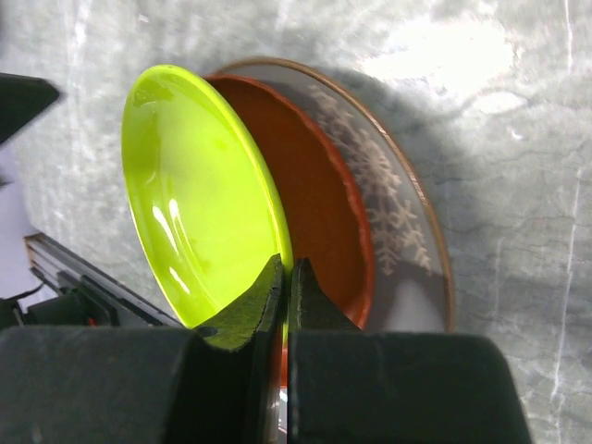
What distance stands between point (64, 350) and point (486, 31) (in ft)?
0.490

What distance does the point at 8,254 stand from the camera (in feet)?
2.204

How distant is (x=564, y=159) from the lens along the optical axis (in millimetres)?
120

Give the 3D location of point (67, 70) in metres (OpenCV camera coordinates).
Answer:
(-0.248, -0.158, 0.380)

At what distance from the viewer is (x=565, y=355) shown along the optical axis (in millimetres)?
133

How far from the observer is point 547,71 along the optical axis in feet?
0.387

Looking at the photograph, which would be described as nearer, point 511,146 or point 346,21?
point 511,146

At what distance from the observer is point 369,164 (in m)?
0.143

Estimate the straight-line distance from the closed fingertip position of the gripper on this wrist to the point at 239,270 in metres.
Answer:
0.055

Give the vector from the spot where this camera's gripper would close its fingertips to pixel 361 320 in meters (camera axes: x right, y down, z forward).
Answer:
(0.030, 0.024, 0.003)

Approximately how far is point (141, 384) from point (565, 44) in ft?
0.476

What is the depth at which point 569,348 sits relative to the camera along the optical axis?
132 mm

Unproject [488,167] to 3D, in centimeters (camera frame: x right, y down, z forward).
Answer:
(7.0, -2.0, 13.6)

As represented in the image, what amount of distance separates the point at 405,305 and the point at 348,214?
0.143ft

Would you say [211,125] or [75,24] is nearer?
[211,125]

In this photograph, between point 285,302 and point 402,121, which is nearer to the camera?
point 285,302

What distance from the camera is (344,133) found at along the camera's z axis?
0.487 ft

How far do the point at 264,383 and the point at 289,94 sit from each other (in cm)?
12.9

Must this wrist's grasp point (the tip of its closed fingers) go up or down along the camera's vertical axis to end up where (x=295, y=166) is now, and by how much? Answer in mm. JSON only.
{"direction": "up", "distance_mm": 40}

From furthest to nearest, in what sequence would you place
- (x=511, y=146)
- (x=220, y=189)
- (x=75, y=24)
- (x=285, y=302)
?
(x=75, y=24)
(x=220, y=189)
(x=511, y=146)
(x=285, y=302)

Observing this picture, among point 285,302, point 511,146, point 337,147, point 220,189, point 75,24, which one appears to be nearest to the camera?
point 285,302

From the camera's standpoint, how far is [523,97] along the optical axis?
0.124m

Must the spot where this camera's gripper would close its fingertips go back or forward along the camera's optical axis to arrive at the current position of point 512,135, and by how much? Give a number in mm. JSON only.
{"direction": "back", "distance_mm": 21}

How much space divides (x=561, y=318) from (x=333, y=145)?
10.7 cm

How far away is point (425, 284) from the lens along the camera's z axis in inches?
5.39

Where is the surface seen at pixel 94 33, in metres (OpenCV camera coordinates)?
(-0.186, -0.166, 0.321)

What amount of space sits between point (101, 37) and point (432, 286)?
34.2 cm
